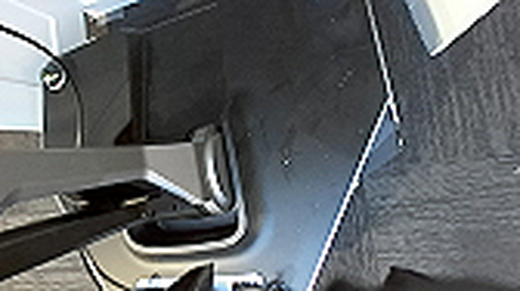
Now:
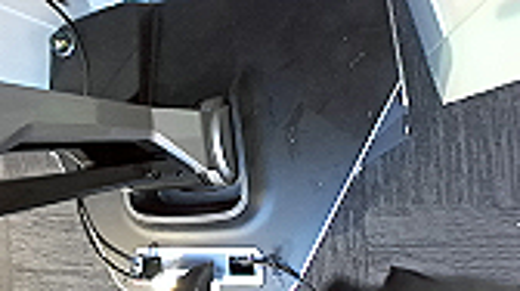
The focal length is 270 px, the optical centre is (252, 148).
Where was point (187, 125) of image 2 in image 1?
[180, 159]
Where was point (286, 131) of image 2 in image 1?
[280, 154]
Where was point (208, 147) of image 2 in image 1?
[202, 175]
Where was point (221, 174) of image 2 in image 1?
[218, 204]
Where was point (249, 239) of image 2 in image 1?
[250, 266]
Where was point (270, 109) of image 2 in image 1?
[263, 133]
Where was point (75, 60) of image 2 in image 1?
[66, 93]
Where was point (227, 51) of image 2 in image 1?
[217, 75]
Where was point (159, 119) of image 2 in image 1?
[151, 156]
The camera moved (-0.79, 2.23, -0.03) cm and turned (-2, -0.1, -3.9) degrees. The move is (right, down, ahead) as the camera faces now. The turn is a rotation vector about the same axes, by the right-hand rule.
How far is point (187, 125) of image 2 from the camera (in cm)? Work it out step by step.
Match in image 1: (180, 159)
Lens distortion: small
With the camera's turn undone = (180, 159) rotated by (2, 0.1, 3.9) degrees = (180, 145)
Disparity in y = 145 - 125 = 20 px
Pixels from centre = 145 - 148 = -3 px
Depth = (focal length * move down - pixels from centre * move ahead) / disparity = (270 * 2.23 - (-3) * (-0.03)) / 20 = (602.1 - 0.09) / 20 = 602.01 / 20 = 30.1 cm
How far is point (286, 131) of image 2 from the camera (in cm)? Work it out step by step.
Match in image 1: (280, 154)
Lens distortion: small
With the camera's turn undone = (280, 154) rotated by (2, 0.1, 3.9) degrees = (280, 146)
Disparity in y = 146 - 131 = 15 px
Pixels from centre = 146 - 148 = -2 px
Depth = (focal length * move down - pixels from centre * move ahead) / disparity = (270 * 2.23 - (-2) * (-0.03)) / 15 = (602.1 - 0.06) / 15 = 602.04 / 15 = 40.1 cm
